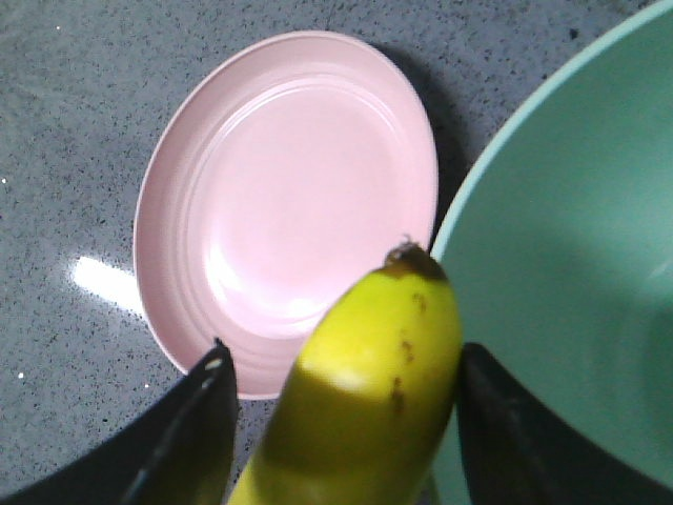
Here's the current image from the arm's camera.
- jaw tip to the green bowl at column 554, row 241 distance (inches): 4
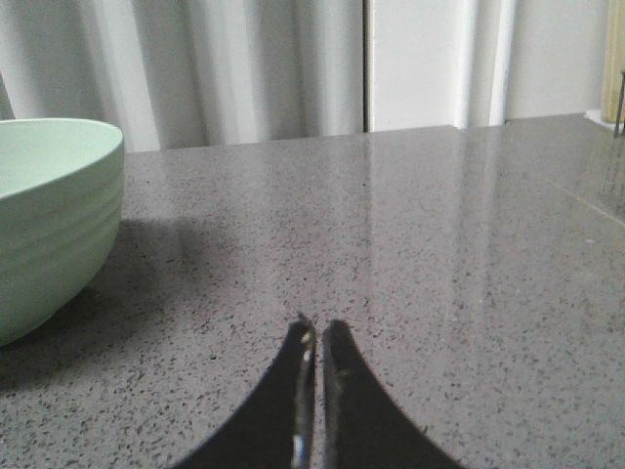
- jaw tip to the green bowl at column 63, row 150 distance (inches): 12
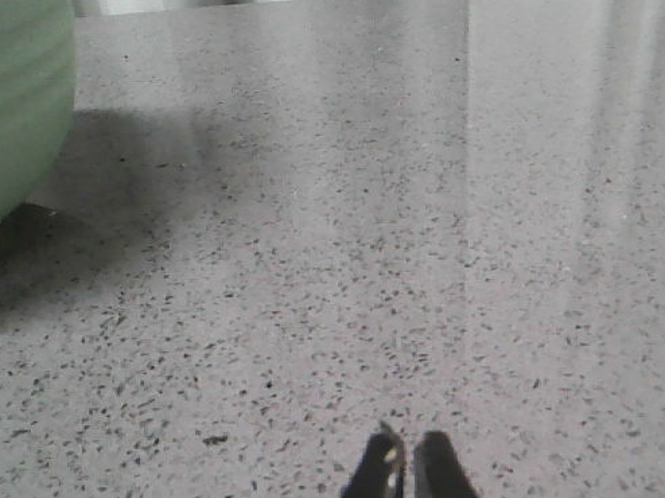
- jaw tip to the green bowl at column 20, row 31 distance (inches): 7
